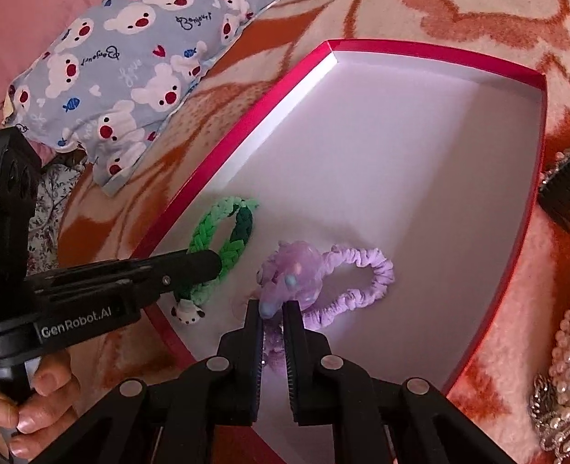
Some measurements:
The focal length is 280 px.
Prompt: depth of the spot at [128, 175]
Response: About 34.8 centimetres.

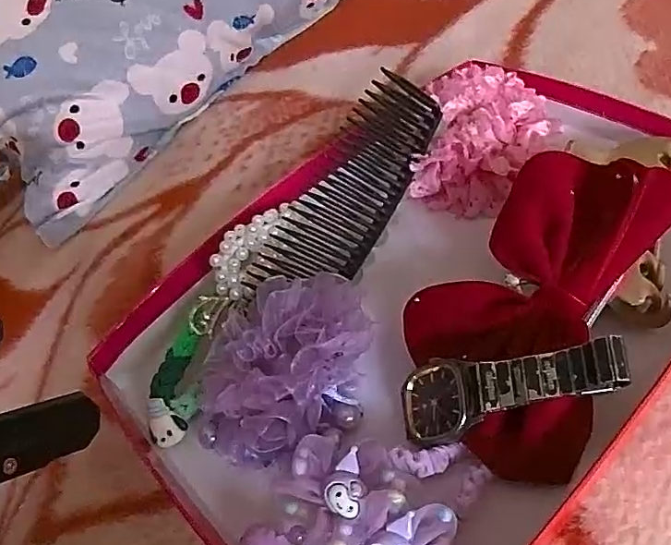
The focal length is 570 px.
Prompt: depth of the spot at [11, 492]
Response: About 23.9 centimetres.

